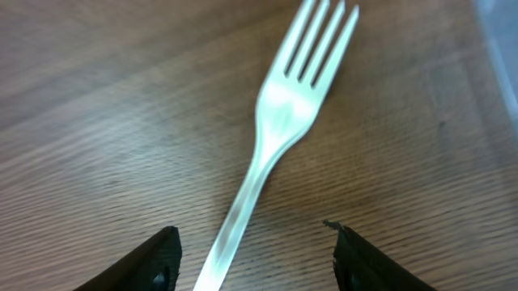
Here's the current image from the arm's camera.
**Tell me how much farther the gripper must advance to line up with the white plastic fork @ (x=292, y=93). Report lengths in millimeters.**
45 millimeters along the approach axis.

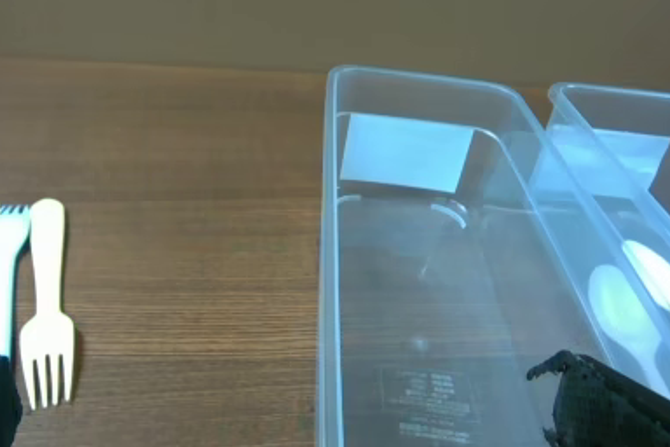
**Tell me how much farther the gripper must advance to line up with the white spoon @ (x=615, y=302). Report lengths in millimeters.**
173 millimeters along the approach axis.

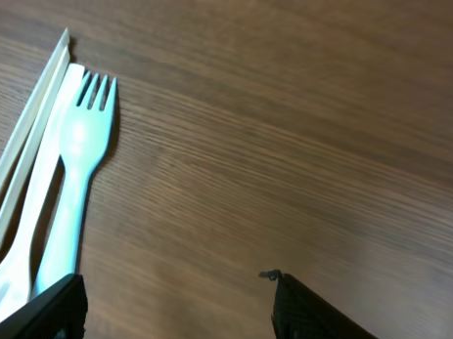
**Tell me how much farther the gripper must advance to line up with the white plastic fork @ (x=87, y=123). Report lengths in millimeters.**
92 millimeters along the approach axis.

